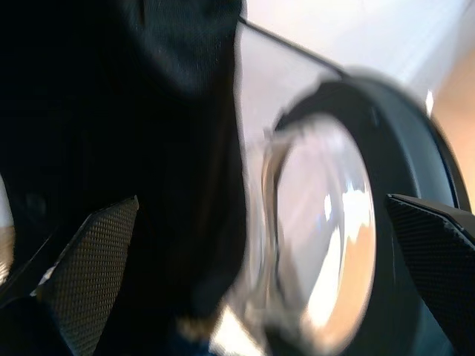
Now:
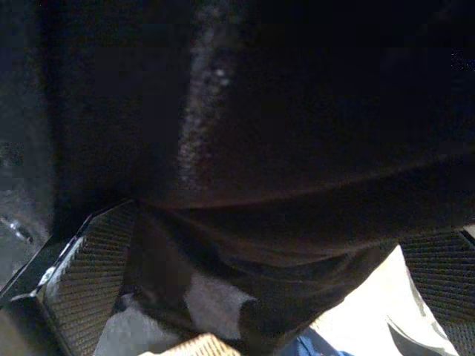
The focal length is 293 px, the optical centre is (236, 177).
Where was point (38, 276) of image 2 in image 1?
on the gripper
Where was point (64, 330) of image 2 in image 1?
on the gripper
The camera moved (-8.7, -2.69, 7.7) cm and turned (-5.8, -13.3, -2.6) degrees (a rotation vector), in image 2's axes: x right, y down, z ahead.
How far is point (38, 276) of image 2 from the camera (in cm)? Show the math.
In image 1: it moves with the camera, so can't triangulate
Depth by eye ≈ 6.0 cm
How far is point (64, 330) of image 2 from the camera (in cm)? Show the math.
In image 1: it moves with the camera, so can't triangulate
Depth by eye ≈ 6.5 cm
